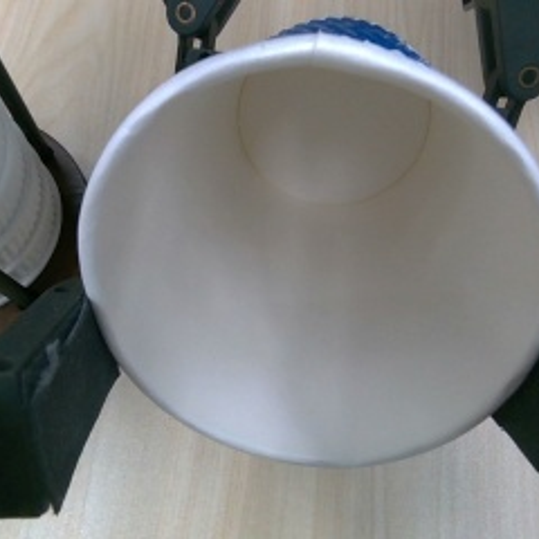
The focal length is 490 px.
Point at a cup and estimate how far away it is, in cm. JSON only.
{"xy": [320, 234], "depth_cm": 13.3}
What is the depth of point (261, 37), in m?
0.252
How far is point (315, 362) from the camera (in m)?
0.106
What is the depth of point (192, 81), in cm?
6.4
